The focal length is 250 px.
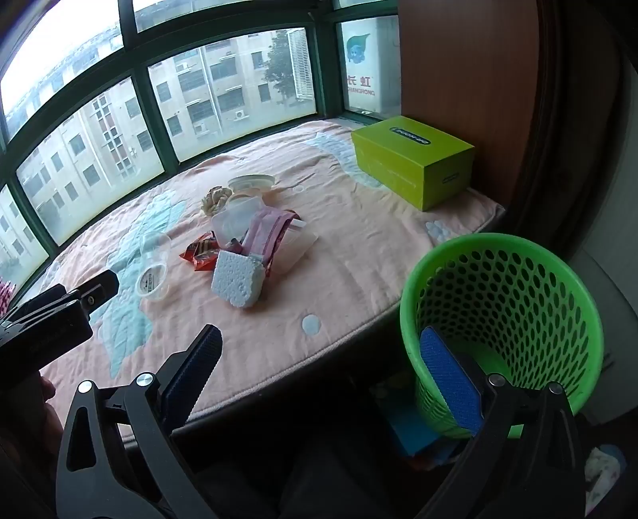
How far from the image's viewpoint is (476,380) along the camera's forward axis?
63mm

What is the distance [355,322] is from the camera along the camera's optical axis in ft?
0.864

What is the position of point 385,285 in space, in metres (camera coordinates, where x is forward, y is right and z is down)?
(0.291, 0.079, 0.033)

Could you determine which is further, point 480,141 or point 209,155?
point 209,155

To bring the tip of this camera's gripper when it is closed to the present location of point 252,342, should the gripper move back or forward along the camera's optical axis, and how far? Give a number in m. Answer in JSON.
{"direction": "forward", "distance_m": 0.133}

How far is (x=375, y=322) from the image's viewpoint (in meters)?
0.262

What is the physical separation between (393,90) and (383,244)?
37.16 inches

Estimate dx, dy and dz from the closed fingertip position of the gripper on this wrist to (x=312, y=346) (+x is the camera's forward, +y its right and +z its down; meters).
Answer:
(0.122, -0.010, 0.058)

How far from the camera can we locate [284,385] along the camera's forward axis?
0.231 metres

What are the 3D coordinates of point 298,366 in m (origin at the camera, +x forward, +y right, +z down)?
(0.237, -0.024, 0.112)

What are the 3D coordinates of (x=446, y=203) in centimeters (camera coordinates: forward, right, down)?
(38.5, 22.1, -9.6)

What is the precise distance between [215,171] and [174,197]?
0.139 m

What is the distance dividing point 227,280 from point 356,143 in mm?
364

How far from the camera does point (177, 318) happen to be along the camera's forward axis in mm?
296

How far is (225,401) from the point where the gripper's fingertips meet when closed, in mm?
175

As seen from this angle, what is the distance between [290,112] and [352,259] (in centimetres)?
74.7

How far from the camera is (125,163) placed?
57.6 centimetres

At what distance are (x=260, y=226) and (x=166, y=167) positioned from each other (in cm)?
59.8

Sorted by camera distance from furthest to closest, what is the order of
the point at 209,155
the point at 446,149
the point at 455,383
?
the point at 209,155 > the point at 446,149 > the point at 455,383

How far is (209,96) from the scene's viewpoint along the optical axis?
612 millimetres

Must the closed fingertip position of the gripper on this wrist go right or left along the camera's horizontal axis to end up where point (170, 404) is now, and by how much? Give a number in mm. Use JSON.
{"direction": "left", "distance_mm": 51}

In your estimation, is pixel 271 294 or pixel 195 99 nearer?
pixel 271 294

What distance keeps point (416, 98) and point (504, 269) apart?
1.248 feet

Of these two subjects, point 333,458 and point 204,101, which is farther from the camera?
point 204,101

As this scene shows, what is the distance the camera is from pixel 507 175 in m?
0.327

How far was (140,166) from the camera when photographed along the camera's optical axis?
61.5cm

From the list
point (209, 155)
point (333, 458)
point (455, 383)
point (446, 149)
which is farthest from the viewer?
point (209, 155)
